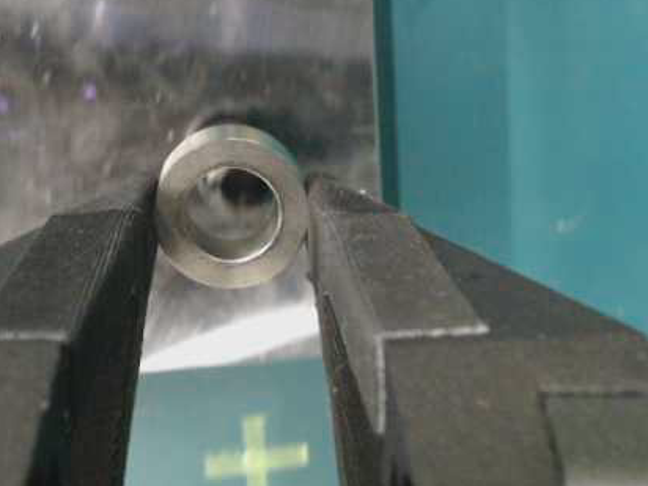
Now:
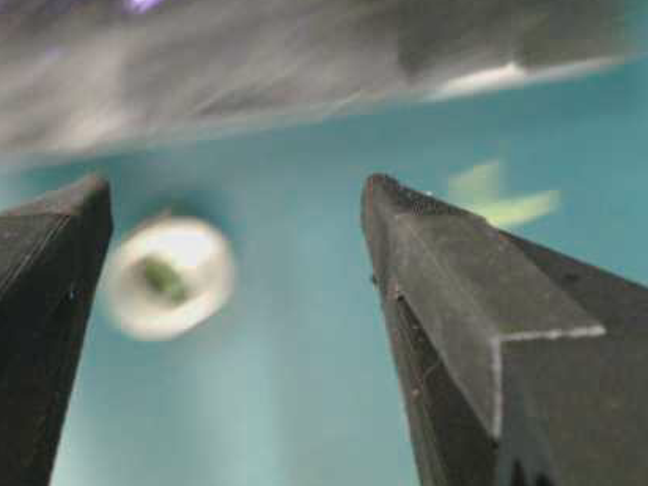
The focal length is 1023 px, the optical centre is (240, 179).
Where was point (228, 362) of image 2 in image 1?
out of view
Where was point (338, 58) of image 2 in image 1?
hidden
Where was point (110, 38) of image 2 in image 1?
out of view
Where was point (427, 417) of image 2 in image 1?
on the gripper
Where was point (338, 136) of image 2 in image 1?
hidden
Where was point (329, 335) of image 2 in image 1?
out of view
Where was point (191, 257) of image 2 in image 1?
out of view
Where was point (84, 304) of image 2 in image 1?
on the gripper
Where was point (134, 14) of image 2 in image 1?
out of view
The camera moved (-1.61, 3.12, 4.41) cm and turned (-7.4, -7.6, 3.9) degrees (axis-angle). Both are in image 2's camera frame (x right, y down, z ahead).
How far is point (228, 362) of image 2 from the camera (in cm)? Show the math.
Same point in image 1: out of view, so can't triangulate
Depth ≈ 24.1 cm
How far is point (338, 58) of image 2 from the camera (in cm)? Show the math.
Same point in image 1: hidden, so can't triangulate
Depth ≈ 19.3 cm
